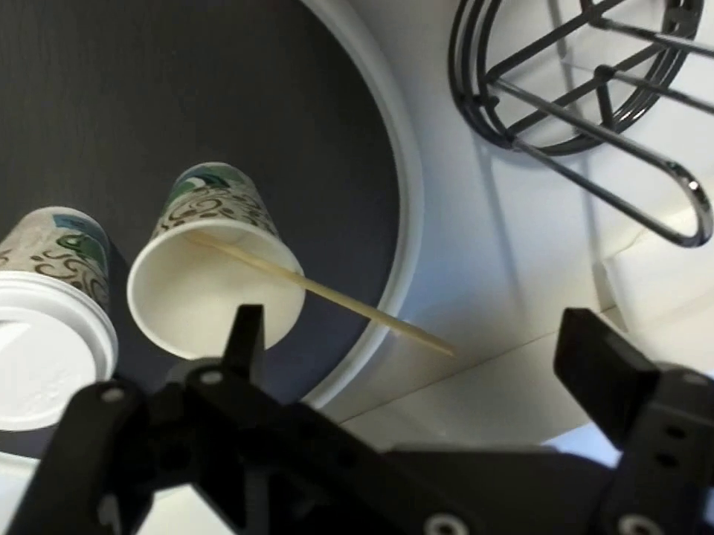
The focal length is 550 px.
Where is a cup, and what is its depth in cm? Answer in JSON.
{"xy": [192, 284], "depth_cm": 28.6}
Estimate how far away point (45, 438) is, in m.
0.457
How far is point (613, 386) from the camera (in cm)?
13.0
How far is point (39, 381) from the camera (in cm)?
27.5
